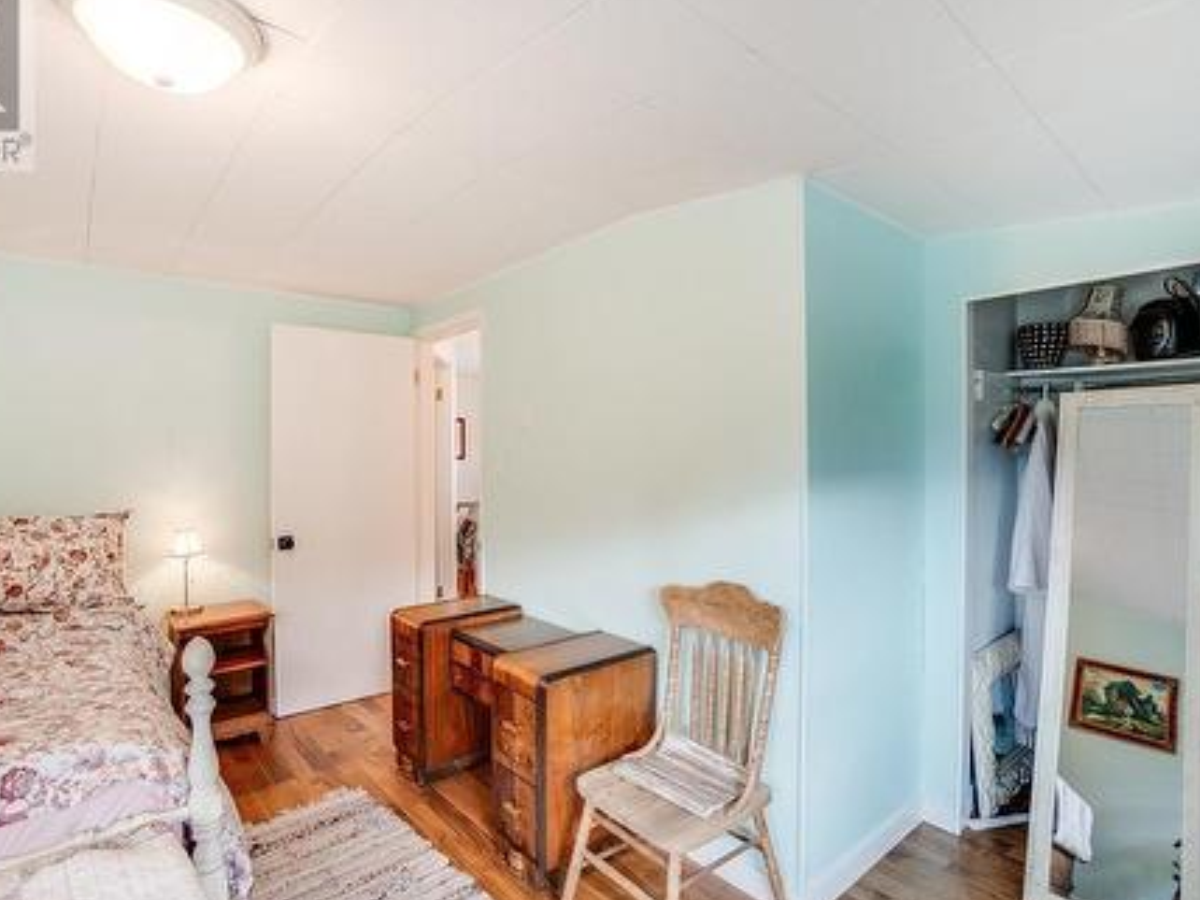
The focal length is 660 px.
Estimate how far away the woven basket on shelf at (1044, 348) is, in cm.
254.1
